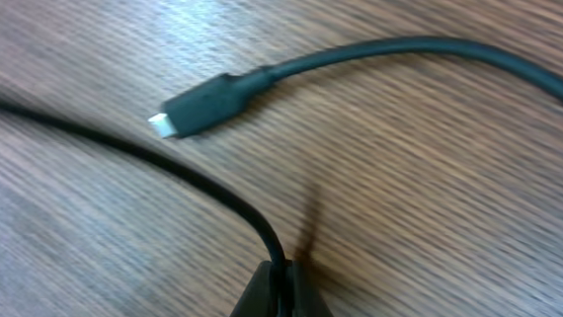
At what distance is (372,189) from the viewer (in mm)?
88

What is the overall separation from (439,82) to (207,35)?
66 mm

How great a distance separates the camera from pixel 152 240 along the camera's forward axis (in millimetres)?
108

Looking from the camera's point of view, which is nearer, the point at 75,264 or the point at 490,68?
the point at 490,68

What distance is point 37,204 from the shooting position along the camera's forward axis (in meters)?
0.12

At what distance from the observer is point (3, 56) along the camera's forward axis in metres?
0.12

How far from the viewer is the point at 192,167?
0.331ft

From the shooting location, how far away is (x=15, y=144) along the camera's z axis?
11.8 centimetres

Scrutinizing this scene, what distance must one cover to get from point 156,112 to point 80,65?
33 millimetres

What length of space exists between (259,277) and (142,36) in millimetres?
81

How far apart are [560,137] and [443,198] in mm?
30

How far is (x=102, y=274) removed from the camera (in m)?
0.12

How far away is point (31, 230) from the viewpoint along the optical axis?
12.1cm

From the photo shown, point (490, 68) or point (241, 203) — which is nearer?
point (490, 68)

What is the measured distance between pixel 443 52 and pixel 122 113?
0.10 metres

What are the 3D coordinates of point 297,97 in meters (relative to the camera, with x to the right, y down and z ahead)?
(0.005, -0.017, 0.090)

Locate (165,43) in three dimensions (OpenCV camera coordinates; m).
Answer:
(-0.036, -0.035, 0.099)

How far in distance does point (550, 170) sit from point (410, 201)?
0.110 feet

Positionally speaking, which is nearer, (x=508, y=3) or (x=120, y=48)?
(x=508, y=3)

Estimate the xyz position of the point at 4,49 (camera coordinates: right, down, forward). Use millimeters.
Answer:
(-99, -39, 115)

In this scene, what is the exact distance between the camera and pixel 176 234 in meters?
0.10
